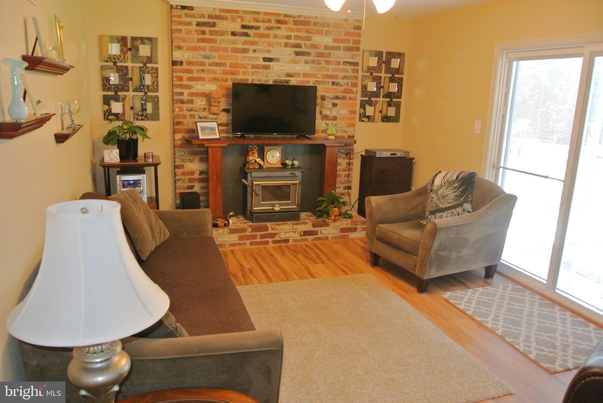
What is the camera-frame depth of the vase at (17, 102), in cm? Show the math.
Edges: (14, 58), (16, 122)
Physical size across the line of sight ≈ 28.6 cm
Size in the image = √((16 − 14)² + (122 − 58)²) = 64 px
Focal length ≈ 450 px
Distance = focal length × physical size / size in the image = 450 × 28.6 / 64 = 201.1 cm
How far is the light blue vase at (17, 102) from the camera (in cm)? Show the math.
Edges: (14, 58), (16, 121)
Physical size across the line of sight ≈ 28.5 cm
Size in the image = √((16 − 14)² + (121 − 58)²) = 63 px
Distance = focal length × physical size / size in the image = 450 × 28.5 / 63 = 203.6 cm
